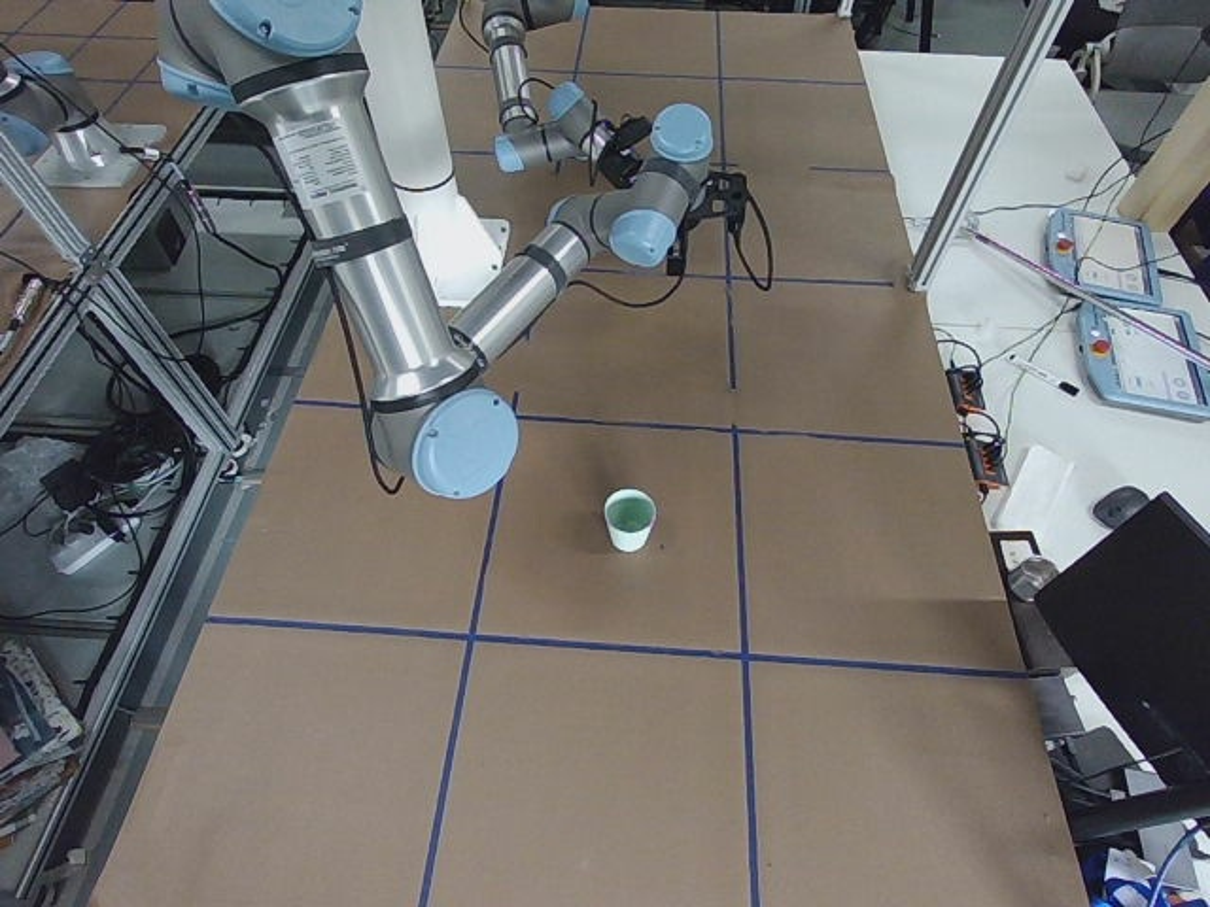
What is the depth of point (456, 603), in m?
1.053
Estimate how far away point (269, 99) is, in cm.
56.6
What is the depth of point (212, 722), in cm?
95.5
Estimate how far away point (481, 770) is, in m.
0.922
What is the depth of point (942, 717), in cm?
95.8
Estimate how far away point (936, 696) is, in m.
0.975
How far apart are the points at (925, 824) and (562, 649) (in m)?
0.519
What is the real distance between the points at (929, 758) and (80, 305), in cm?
182.6
